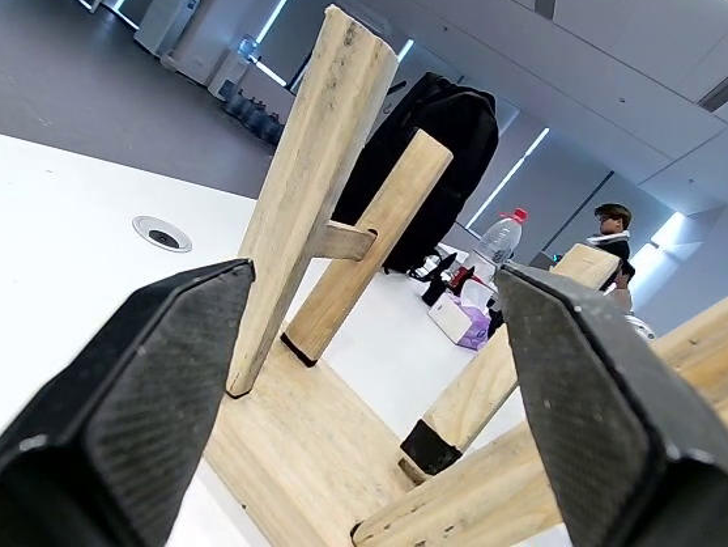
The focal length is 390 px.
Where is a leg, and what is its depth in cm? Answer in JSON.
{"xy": [350, 72], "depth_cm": 17.6}
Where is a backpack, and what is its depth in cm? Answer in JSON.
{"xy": [455, 114], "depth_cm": 79.5}
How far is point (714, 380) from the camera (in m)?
0.138
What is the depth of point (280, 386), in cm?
28.8
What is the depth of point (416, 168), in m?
0.338
